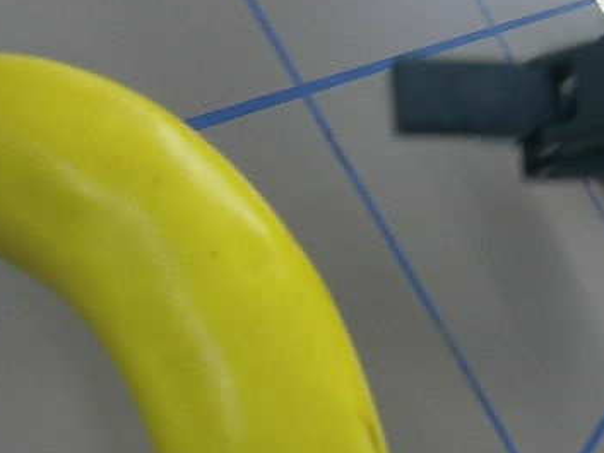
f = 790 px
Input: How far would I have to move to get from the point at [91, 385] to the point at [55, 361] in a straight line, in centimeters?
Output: 2.4 cm
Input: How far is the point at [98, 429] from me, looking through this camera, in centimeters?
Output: 40.7 cm
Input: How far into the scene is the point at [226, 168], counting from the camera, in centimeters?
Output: 13.4 cm
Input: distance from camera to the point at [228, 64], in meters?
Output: 0.607 m
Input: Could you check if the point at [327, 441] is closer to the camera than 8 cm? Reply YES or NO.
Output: NO
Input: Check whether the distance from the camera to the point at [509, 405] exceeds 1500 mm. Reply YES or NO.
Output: NO
